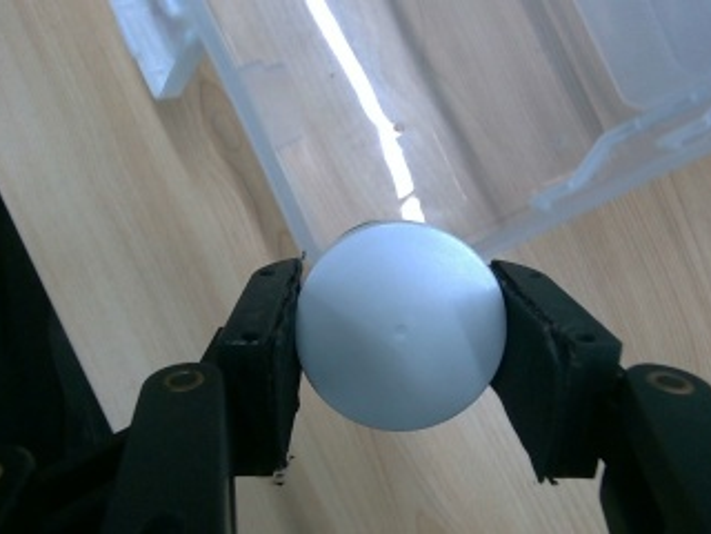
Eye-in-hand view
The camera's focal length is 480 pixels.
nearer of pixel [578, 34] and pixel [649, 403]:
pixel [649, 403]
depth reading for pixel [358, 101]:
277 millimetres
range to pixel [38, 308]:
327 millimetres
